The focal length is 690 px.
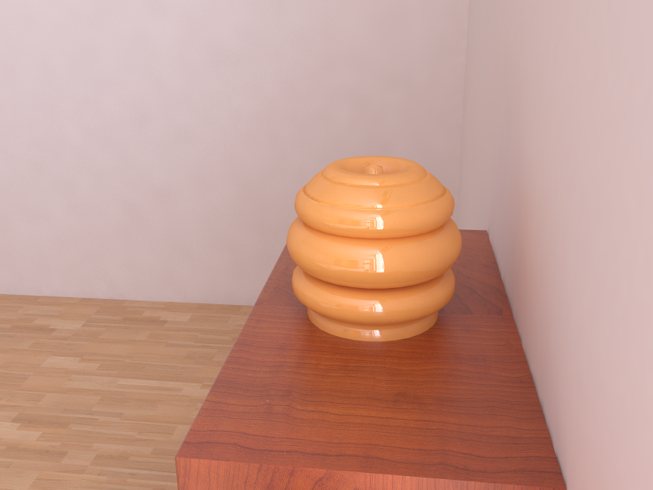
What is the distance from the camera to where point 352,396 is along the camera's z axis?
33.9 inches

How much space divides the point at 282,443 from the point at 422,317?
31cm

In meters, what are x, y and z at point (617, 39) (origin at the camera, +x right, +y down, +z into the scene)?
(0.24, -0.17, 0.57)

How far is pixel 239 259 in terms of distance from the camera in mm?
2524

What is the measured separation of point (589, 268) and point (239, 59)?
6.02 ft

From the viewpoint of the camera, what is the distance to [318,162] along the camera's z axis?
236 centimetres

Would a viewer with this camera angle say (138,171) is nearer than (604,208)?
No

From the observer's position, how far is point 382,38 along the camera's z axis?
7.22 feet

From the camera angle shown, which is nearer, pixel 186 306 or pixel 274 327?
pixel 274 327

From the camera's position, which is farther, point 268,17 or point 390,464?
point 268,17

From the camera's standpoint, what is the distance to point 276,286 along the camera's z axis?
1.19 m

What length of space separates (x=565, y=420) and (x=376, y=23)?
1.72m

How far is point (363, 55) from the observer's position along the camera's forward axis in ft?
7.30

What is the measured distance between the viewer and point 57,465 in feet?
5.58

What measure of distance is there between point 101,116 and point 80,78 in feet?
0.48

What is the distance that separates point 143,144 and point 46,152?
0.38m

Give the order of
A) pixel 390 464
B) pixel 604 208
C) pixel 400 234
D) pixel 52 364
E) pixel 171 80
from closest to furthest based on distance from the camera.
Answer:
pixel 604 208 < pixel 390 464 < pixel 400 234 < pixel 52 364 < pixel 171 80

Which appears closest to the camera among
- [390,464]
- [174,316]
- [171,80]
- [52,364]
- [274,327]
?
[390,464]

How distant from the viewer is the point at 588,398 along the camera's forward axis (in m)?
0.63

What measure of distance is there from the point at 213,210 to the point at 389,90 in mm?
754

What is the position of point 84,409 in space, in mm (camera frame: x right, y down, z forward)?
(-687, 468, 1933)

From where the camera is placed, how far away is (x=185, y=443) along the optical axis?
77cm

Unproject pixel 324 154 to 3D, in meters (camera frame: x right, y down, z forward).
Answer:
(-0.01, -0.31, 2.35)
